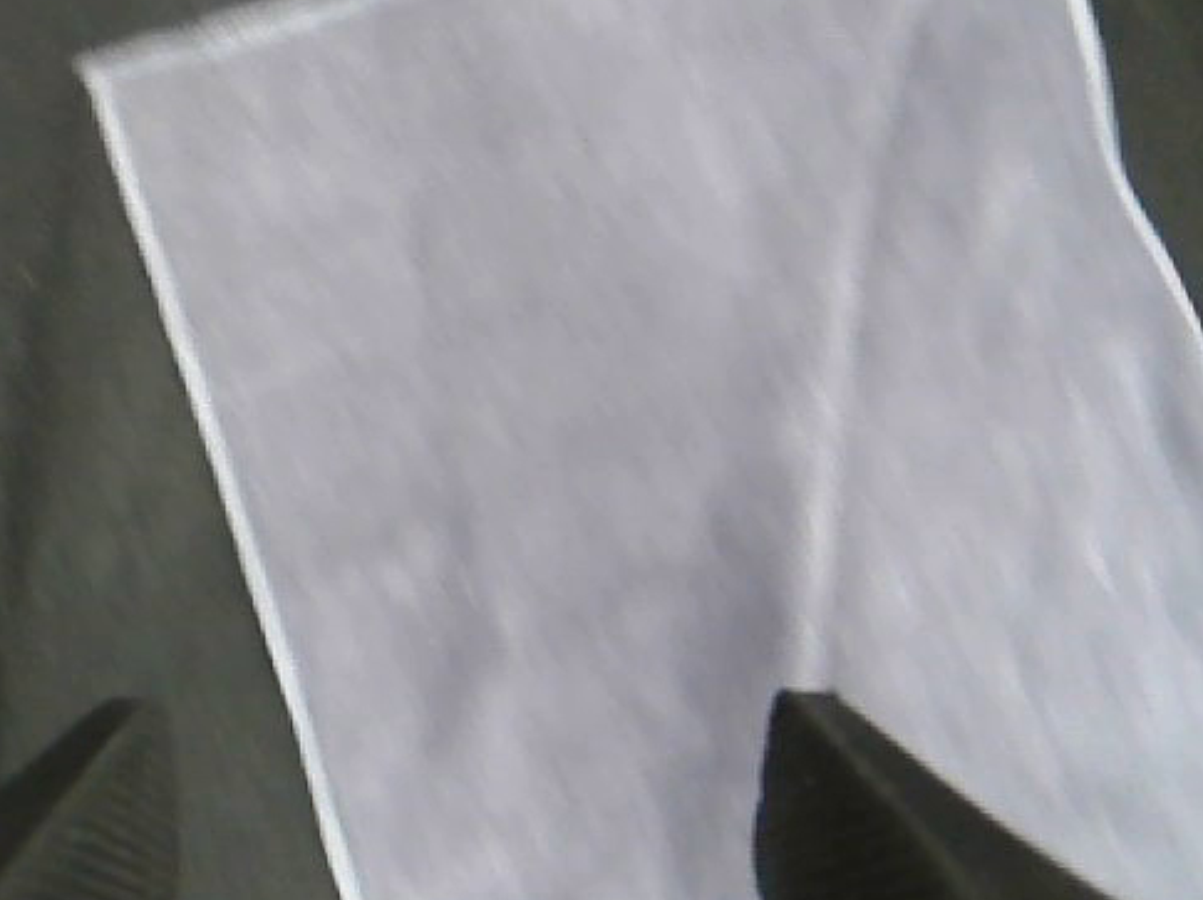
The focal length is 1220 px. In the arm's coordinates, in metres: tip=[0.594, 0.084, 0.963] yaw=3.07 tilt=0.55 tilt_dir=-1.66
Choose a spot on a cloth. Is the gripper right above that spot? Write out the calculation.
Cloth: at (675, 343)
Going straight down, the gripper lands at: (437, 725)
Gap right in the image ~ 0.072 m
Gap up in the image ~ 0.115 m
Image right, in the arm's axes = (cos(yaw), sin(yaw)) = (cos(3.07), sin(3.07)) = (-0.997, 0.072)
Image up, in the arm's axes = (-sin(yaw), cos(yaw)) = (-0.072, -0.997)
Move = gap right * image right + gap up * image up = 0.072 * (-0.997, 0.072) + 0.115 * (-0.072, -0.997) = (-0.080, -0.109) m
Goal = tip + move = (0.594, 0.084) + (-0.080, -0.109) = (0.514, -0.025) m
Length of the move = sqrt((-0.080)**2 + (-0.109)**2) = 0.135 m
Lined up (within 0.02 m)? 0.135 >= 0.02, so no
